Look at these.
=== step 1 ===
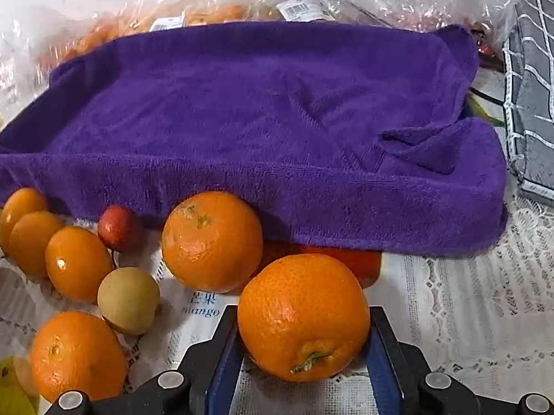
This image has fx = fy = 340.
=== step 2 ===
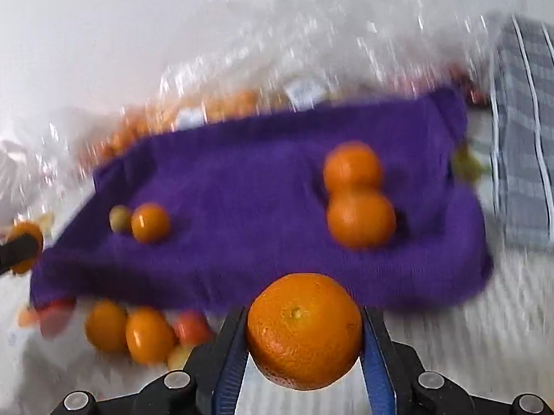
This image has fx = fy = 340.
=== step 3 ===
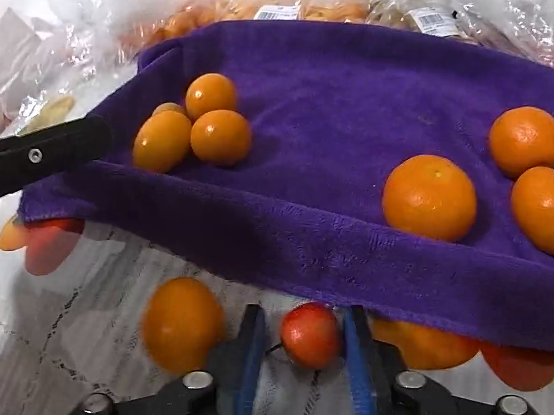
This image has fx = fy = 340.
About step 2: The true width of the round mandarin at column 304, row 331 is 37 millimetres.
